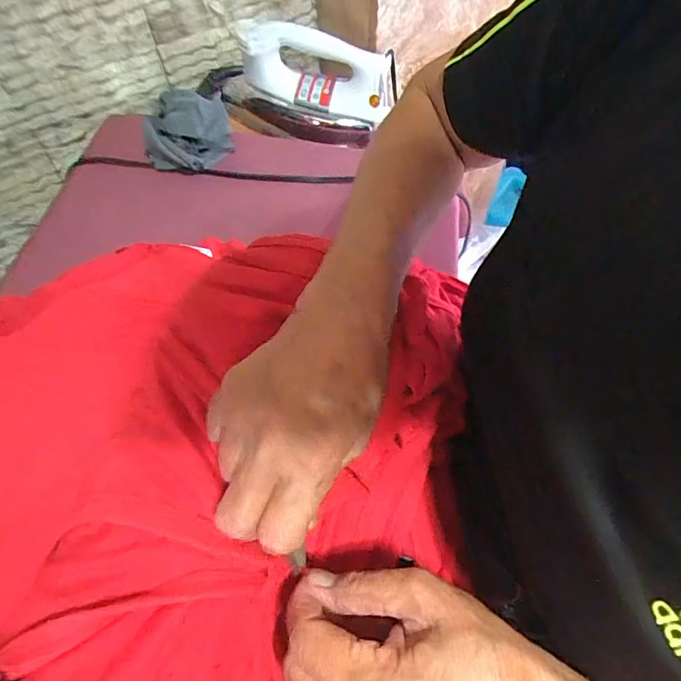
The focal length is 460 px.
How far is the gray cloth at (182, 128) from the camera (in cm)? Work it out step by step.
Opposite edges: (142, 128), (231, 128)
True span ~ 10.5 cm
Span in pixels = 231 - 142 = 89 px
Distance = focal length * true span / span in pixels = 460 * 10.5 / 89 = 54.3 cm
